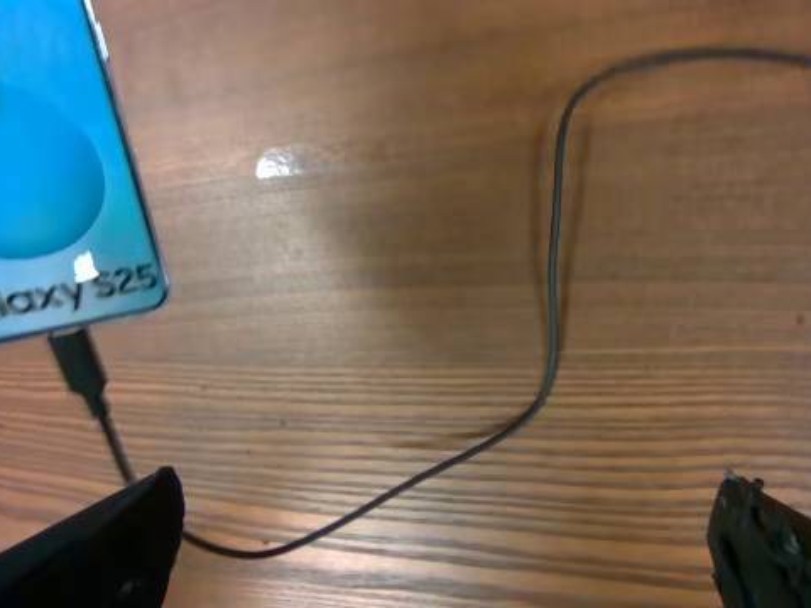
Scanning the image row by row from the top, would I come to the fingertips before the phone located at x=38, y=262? No.
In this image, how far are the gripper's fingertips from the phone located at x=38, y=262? Roughly 0.153 metres.
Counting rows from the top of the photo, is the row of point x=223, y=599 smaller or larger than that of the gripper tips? Larger.
